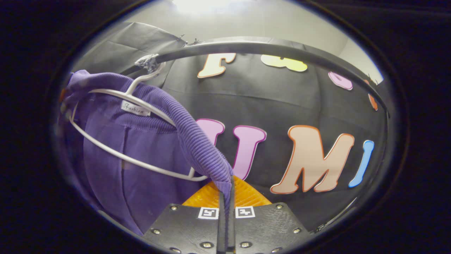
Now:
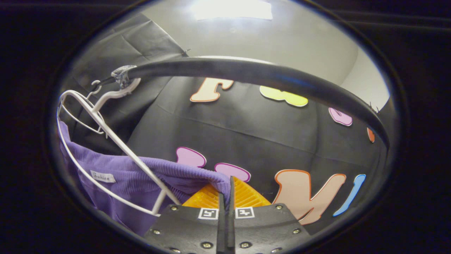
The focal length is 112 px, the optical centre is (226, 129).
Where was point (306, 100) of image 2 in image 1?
[305, 65]
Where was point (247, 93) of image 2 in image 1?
[250, 63]
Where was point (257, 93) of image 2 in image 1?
[259, 62]
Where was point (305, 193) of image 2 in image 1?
[318, 151]
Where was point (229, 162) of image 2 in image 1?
[245, 124]
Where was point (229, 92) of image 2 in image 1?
[233, 64]
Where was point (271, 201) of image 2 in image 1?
[288, 157]
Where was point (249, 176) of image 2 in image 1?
[265, 135]
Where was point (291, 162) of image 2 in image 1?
[300, 119]
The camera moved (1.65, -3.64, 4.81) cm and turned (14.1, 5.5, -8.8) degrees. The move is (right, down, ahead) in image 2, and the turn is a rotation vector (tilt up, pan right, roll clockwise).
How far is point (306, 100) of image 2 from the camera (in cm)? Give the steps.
Match in image 1: (305, 65)
Lens distortion: too large to triangulate
Estimated depth ≈ 40.4 cm
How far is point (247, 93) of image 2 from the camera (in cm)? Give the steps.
Match in image 1: (250, 63)
Lens distortion: too large to triangulate
Estimated depth ≈ 48.2 cm
